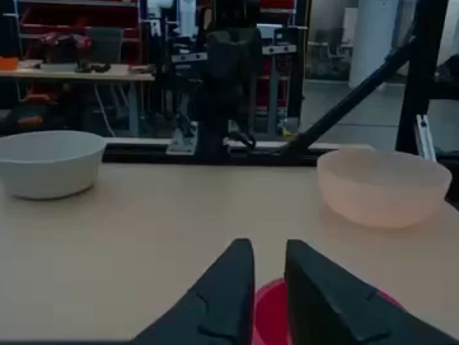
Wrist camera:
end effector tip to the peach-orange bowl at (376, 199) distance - 17 in.
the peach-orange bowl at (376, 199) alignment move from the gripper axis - Right: 6 in and down: 5 in.
